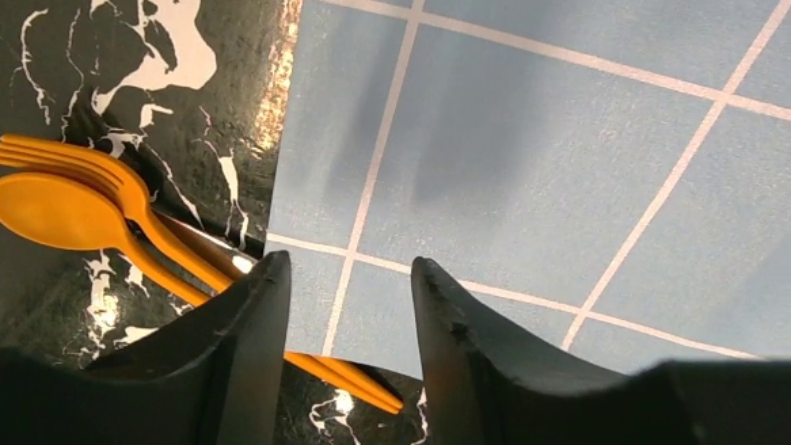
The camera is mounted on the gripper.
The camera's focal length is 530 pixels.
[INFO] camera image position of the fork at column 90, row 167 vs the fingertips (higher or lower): higher
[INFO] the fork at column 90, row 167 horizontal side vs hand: left
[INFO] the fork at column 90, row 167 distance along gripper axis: 3.8 cm
